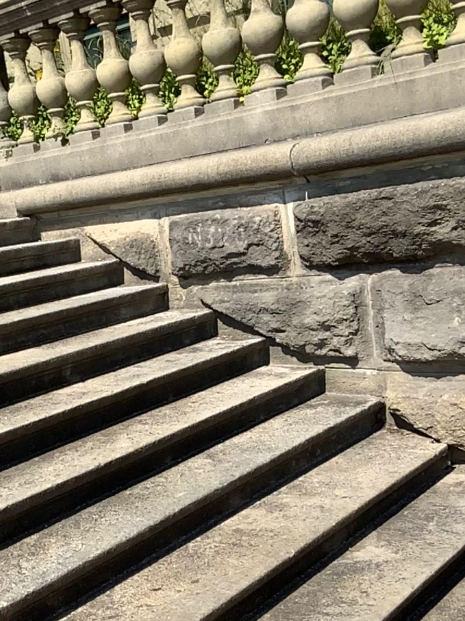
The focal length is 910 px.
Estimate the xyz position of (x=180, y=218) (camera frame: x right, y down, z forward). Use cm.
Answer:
(-27, -47, 466)

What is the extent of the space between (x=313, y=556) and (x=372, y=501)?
46 centimetres

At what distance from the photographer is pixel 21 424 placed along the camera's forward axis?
135 inches

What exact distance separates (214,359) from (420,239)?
113 cm

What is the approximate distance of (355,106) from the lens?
4.26 meters

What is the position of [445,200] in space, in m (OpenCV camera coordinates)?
(0.89, -0.45, 3.91)

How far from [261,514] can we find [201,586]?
0.59 metres

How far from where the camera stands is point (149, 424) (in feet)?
12.0

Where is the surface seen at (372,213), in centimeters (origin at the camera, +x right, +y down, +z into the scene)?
(62, -42, 410)

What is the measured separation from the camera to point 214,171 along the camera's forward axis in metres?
4.56

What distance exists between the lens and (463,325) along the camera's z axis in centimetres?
398

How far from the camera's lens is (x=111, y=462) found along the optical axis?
336 cm

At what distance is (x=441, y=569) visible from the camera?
10.6 feet

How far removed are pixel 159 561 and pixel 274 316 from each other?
180 cm

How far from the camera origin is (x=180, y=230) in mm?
4695

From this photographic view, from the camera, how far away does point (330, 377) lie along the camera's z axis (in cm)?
437
